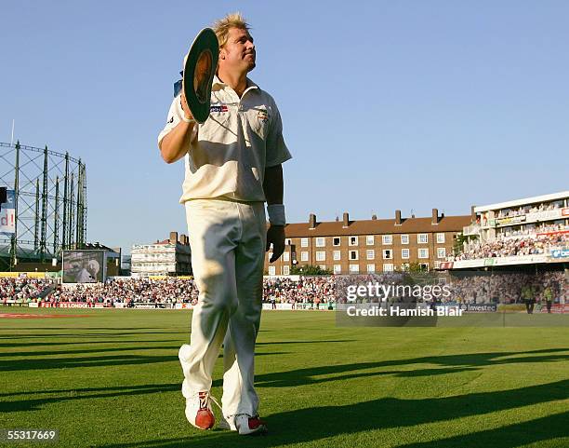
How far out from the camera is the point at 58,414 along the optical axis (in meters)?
5.10

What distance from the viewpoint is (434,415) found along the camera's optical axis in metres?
5.06

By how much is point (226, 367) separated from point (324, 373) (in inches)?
146

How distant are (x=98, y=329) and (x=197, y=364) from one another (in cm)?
2035

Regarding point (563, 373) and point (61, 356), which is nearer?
point (563, 373)

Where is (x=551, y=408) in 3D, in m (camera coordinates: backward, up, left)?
(-5.49, -1.52, -2.21)

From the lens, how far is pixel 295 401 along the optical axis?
19.0ft

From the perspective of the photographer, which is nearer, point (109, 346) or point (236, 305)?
point (236, 305)

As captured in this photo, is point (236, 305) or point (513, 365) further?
point (513, 365)

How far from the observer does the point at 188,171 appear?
471 centimetres

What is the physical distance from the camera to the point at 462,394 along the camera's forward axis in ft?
20.7

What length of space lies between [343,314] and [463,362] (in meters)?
17.5

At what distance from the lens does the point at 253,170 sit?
4730 mm

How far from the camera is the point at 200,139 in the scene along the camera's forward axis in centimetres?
457

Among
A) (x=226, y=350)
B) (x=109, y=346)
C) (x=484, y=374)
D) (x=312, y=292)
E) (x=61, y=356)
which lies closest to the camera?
(x=226, y=350)

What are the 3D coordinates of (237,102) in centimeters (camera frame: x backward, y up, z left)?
(-469, 85, 33)

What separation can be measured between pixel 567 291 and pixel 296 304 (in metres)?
29.5

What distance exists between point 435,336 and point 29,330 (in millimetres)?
13636

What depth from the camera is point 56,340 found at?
1673cm

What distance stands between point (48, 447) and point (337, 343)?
11.7 meters

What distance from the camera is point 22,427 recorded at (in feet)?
14.6

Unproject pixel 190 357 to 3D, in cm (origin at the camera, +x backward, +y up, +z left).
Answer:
(-462, -92, 66)

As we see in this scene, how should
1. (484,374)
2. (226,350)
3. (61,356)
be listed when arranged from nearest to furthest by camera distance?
1. (226,350)
2. (484,374)
3. (61,356)
